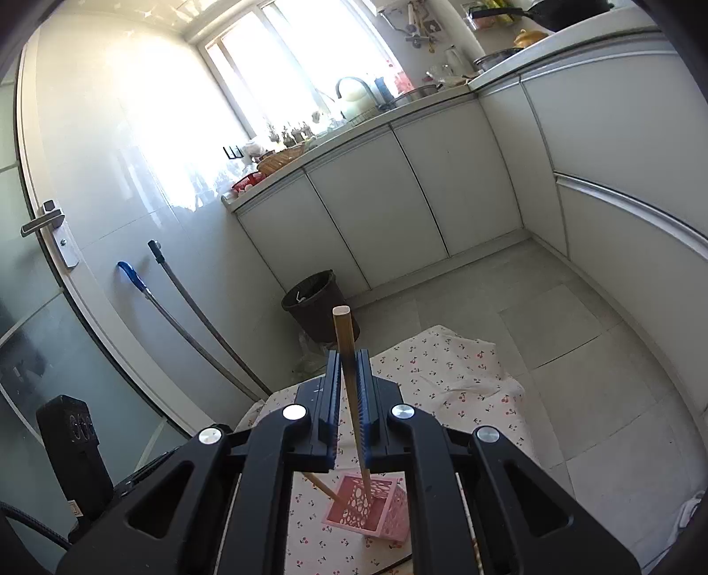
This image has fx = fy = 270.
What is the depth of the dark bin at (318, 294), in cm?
112.1
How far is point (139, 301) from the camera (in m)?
0.592
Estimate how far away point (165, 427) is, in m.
0.454
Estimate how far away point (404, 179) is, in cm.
103.9
